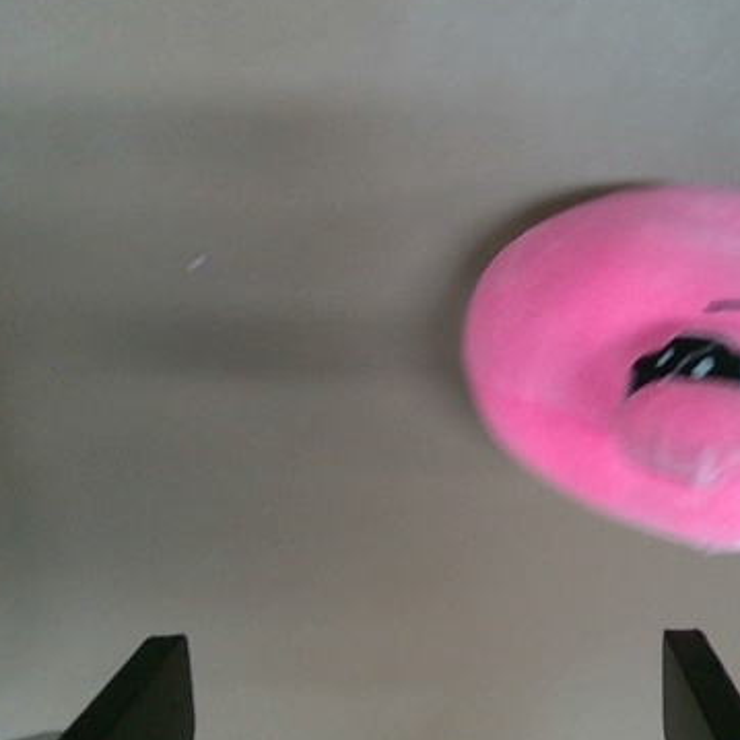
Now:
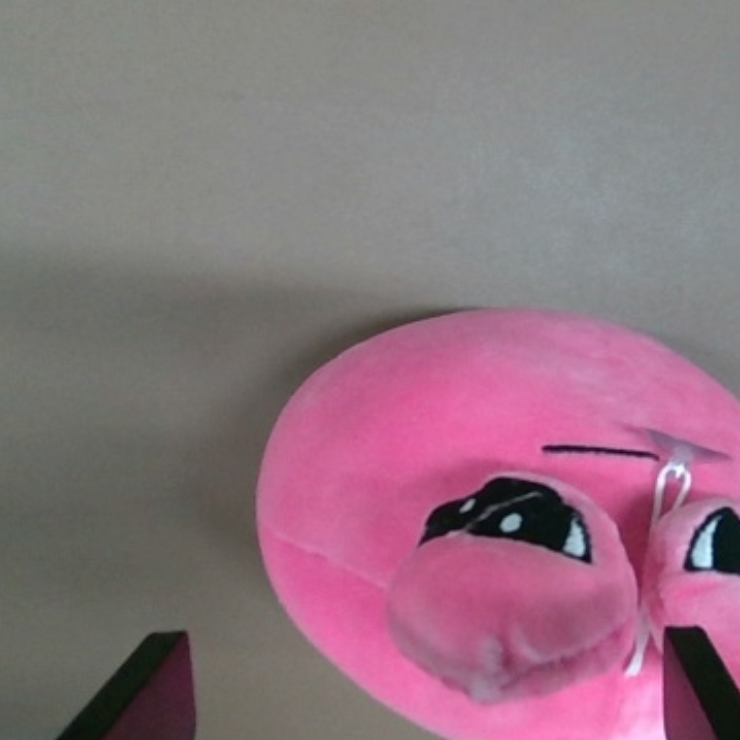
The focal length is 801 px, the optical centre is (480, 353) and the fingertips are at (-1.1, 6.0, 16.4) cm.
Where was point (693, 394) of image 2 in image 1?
out of view
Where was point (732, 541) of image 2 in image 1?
out of view
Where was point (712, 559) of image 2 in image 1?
out of view
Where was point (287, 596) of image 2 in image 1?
[511, 432]
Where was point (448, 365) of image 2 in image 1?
[621, 247]
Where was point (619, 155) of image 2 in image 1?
[736, 31]
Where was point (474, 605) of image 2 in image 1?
[690, 428]
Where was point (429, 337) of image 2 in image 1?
[598, 220]
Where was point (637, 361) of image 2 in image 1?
out of view
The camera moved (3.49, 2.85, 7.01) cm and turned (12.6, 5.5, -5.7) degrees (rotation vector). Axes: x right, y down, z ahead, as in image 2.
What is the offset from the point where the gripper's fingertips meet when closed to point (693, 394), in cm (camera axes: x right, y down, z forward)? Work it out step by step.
Same point in image 1: out of view, so can't triangulate
Depth ≈ 25.6 cm
Right of the camera = (x − centre x) × depth / focal length = (693 − 480) × 25.6 / 801 = 6.8 cm
Down from the camera = (y − centre y) × depth / focal length = (394 − 353) × 25.6 / 801 = 1.3 cm
From the fingertips = (right, down, depth) − fingertips = (6.8, 1.3, 25.6) − (-1.1, 6.0, 16.4) = (7.9, -4.7, 9.2) cm
Between the fingers? no
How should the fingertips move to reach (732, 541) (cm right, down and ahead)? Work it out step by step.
Same point in image 1: out of view, so can't triangulate
Depth ≈ 18.9 cm
Right of the camera = (x − centre x) × depth / focal length = (732 − 480) × 18.9 / 801 = 5.9 cm
Down from the camera = (y − centre y) × depth / focal length = (541 − 353) × 18.9 / 801 = 4.4 cm
From the fingertips = (right, down, depth) − fingertips = (5.9, 4.4, 18.9) − (-1.1, 6.0, 16.4) = (7.0, -1.6, 2.5) cm
Between the fingers? no
